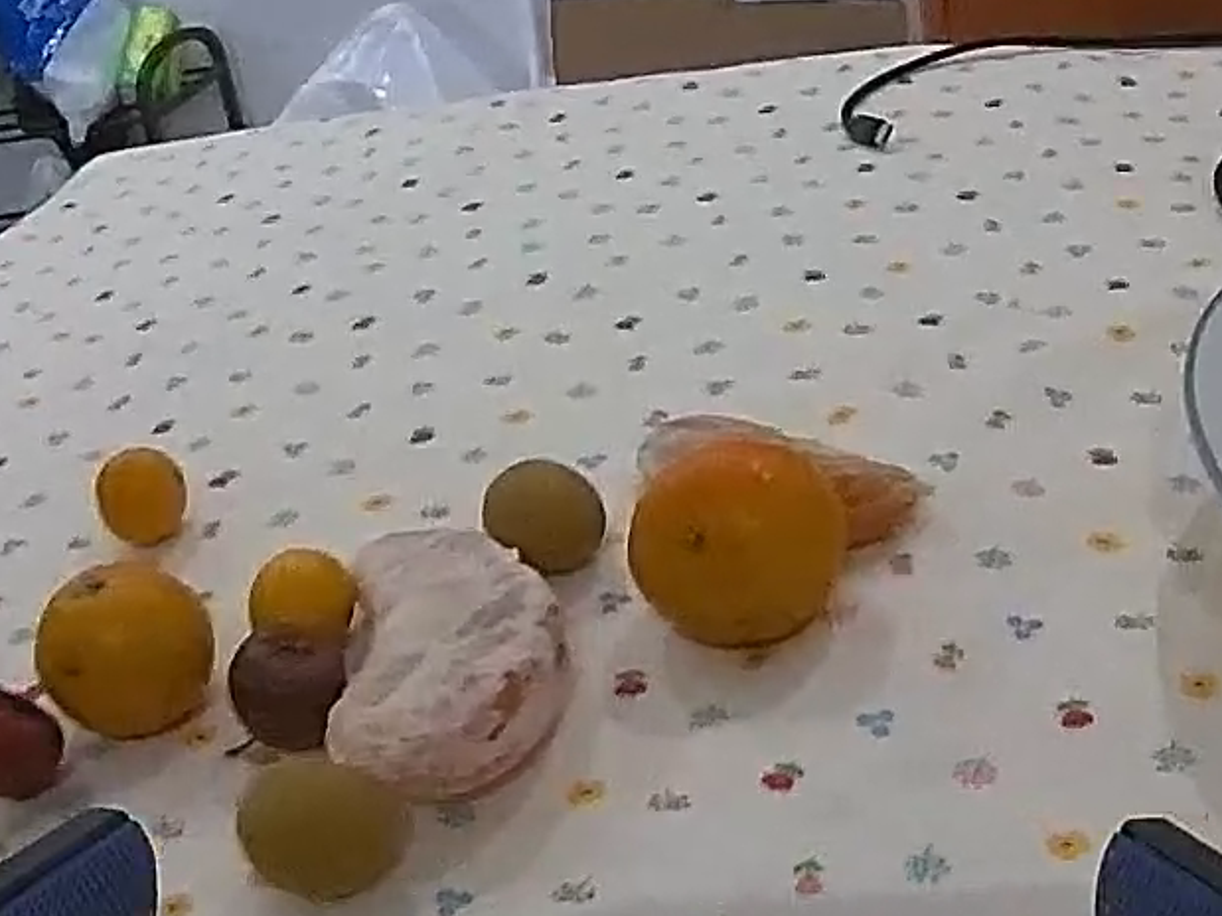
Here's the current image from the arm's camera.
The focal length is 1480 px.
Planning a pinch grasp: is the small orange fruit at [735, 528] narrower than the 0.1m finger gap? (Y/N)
Y.
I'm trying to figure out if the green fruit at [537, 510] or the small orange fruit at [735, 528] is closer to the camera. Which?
The small orange fruit.
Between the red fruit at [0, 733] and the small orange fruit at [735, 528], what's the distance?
0.158m.
